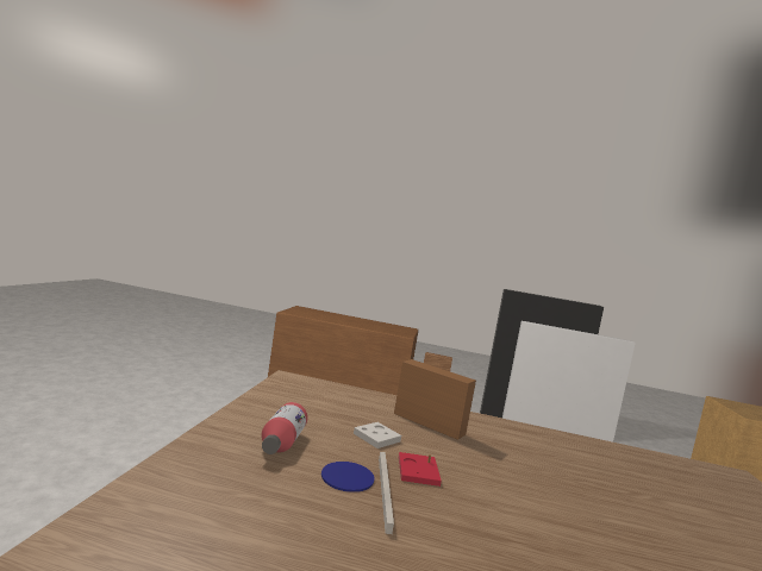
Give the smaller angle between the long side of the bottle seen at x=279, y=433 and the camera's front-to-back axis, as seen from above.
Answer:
5 deg
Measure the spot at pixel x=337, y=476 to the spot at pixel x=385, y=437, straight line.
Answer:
183 millimetres
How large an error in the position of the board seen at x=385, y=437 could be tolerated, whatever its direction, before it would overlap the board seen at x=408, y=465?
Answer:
45 millimetres
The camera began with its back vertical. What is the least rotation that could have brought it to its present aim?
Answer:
6 deg
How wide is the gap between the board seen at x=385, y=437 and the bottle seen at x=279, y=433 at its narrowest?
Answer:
105 millimetres
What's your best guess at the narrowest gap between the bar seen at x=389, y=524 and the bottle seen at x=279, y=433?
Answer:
156 millimetres
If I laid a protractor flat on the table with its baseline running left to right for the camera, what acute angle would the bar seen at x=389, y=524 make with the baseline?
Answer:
87 deg
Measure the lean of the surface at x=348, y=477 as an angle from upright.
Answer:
90 deg
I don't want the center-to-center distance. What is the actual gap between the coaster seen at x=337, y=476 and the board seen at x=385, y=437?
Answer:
89 millimetres
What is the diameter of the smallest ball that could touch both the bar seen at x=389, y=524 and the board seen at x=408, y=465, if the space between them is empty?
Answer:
27 millimetres
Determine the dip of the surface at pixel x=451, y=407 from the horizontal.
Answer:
90 deg
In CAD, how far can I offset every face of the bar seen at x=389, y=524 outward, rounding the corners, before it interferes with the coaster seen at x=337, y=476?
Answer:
12 millimetres
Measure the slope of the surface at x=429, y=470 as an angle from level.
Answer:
0 deg
